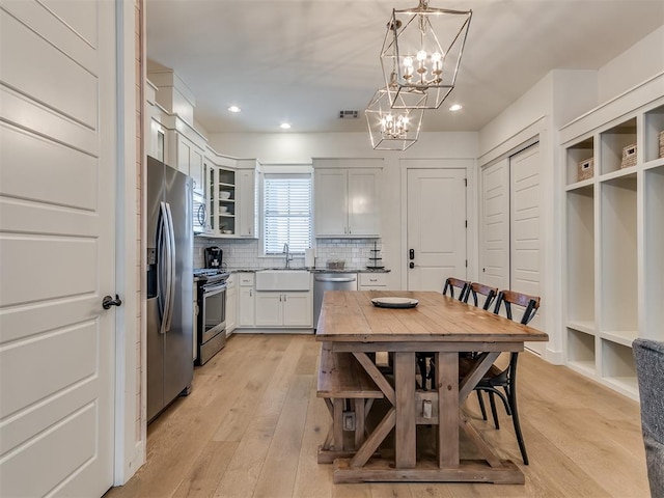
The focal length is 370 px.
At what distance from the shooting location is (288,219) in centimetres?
570

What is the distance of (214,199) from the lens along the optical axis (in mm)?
4895

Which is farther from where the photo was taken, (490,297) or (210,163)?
(210,163)

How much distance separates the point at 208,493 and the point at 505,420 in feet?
6.26

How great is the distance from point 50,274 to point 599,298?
153 inches

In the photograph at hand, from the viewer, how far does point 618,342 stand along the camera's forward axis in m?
3.02

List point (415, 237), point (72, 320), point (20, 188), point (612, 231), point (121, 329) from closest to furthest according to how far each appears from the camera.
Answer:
point (20, 188)
point (72, 320)
point (121, 329)
point (612, 231)
point (415, 237)

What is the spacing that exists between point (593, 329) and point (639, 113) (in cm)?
181

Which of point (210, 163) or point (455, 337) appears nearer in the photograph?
point (455, 337)

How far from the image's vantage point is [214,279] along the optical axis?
12.6 ft

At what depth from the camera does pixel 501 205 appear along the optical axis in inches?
189

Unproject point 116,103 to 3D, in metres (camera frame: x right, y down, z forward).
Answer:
(-1.05, -0.71, 1.80)

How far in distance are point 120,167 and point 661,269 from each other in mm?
3657

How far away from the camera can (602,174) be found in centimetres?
320

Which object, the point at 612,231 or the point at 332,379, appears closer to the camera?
the point at 332,379

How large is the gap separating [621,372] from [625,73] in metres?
2.66

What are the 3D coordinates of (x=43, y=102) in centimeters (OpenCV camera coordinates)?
(-108, -55, 138)

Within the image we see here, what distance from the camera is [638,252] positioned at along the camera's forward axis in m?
2.81

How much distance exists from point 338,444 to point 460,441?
767mm

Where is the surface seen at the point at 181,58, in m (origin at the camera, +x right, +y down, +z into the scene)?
(-1.38, -1.74, 3.38)

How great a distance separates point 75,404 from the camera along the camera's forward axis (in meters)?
1.52

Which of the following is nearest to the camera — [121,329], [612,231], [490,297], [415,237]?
[121,329]

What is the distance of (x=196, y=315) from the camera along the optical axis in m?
3.49
